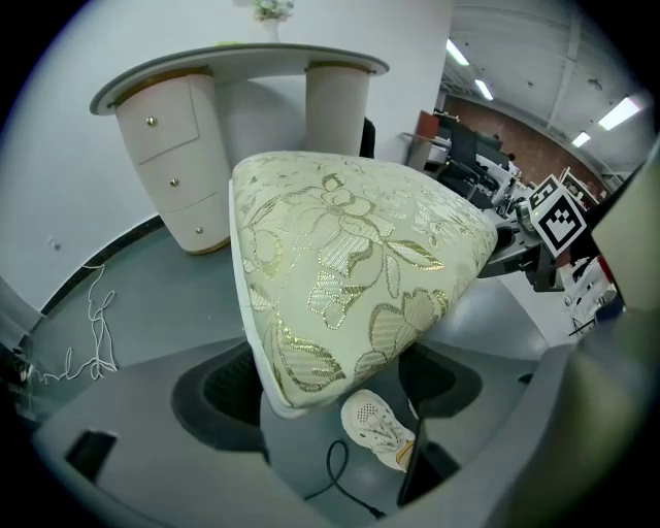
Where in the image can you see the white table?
[238, 63]

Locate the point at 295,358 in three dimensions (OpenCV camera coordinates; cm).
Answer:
(-2.1, 5.2, 7.5)

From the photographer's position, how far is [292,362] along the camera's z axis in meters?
0.07

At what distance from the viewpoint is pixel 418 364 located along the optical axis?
0.08 meters

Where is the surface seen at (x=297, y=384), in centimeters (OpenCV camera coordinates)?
(-2.0, 6.6, 7.1)

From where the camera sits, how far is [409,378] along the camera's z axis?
0.295ft

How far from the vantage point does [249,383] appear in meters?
0.08

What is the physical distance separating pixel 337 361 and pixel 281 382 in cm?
3.4

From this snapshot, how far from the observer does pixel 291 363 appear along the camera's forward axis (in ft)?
0.24

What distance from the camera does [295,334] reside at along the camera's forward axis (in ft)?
0.26

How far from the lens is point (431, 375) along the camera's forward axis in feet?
0.23

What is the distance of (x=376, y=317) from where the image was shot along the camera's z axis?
3.55 inches
